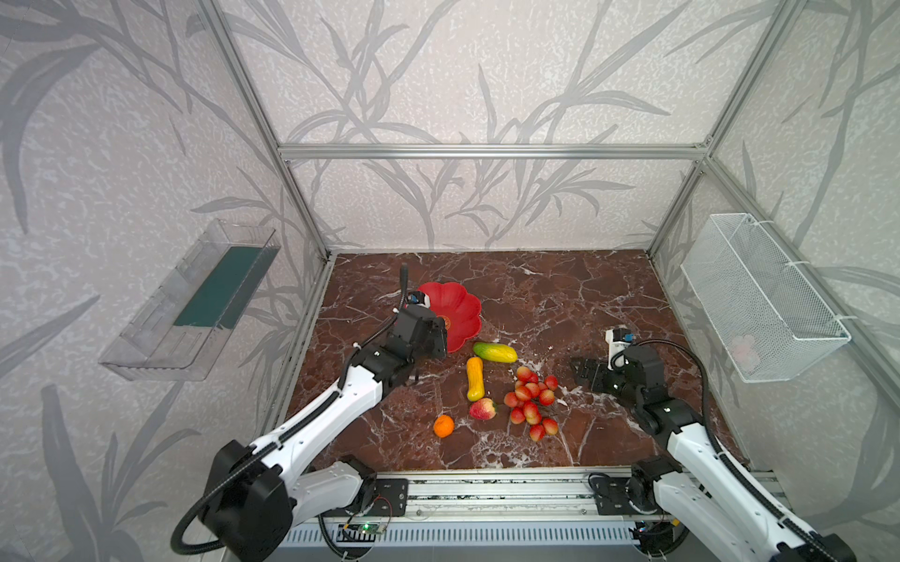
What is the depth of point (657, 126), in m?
0.939
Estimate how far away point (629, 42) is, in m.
0.788
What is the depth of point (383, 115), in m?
0.908
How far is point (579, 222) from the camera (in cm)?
119.5
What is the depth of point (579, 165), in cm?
103.3
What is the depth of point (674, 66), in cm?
82.7
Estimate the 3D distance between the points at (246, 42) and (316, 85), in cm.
15.3
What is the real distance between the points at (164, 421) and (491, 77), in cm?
100.1
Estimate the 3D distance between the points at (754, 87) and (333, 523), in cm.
137.7
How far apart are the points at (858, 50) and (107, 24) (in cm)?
126.1
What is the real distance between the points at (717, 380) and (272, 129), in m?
1.392
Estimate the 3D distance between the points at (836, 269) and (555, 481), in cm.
70.8
